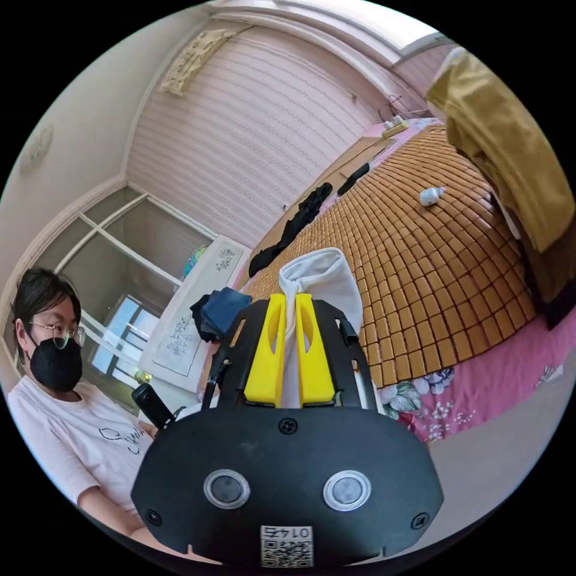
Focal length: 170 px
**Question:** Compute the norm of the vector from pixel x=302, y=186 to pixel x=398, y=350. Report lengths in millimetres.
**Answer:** 1970 millimetres.

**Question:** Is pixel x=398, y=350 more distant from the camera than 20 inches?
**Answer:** No.

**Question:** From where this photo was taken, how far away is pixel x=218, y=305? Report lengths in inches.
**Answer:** 41.7 inches.

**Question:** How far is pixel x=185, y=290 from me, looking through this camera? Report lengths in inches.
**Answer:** 62.9 inches.

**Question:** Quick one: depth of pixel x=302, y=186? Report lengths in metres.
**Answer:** 1.708 metres.

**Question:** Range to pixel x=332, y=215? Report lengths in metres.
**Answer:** 0.760 metres.

